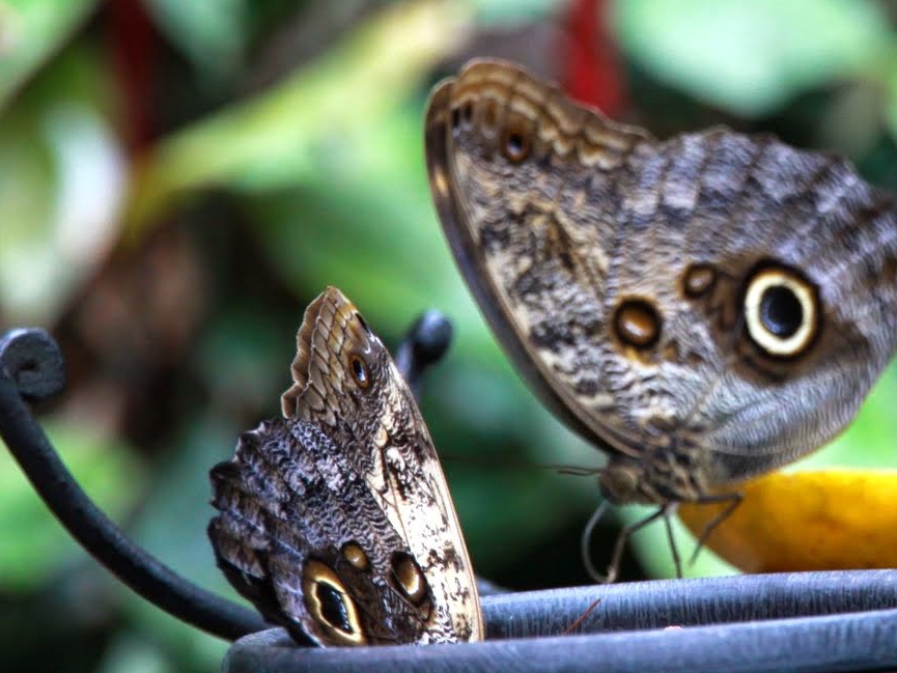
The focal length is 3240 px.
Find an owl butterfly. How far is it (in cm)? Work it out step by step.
Pixel: (668, 282)
Endpoints: (426, 130), (860, 401)
Size in the image = sqrt((860 - 426)^2 + (401 - 130)^2) = 512 px
Actual size ≈ 10.4 cm
Depth = focal length * actual size / size in the image = 3240 * 10.4 / 512 = 65.8 cm
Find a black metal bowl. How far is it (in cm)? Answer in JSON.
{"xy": [685, 635], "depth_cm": 54.1}
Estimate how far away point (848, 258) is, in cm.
66.7
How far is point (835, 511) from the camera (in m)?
0.66
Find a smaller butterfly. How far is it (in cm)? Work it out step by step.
Pixel: (345, 501)
Endpoints: (307, 310), (375, 641)
Size in the image = sqrt((375 - 307)^2 + (641 - 310)^2) = 338 px
Actual size ≈ 6.1 cm
Depth = focal length * actual size / size in the image = 3240 * 6.1 / 338 = 58.5 cm
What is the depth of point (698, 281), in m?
0.66
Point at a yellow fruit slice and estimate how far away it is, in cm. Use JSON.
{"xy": [885, 516], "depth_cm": 65.0}
